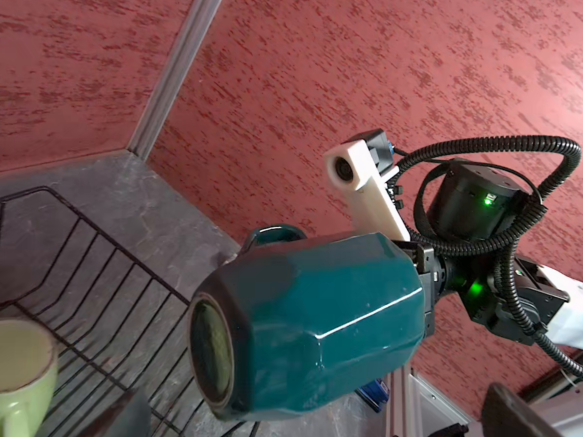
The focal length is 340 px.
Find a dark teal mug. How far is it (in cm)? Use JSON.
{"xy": [306, 317], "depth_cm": 14.1}
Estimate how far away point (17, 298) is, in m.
0.388
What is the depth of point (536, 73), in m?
0.587
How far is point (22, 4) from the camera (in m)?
0.393
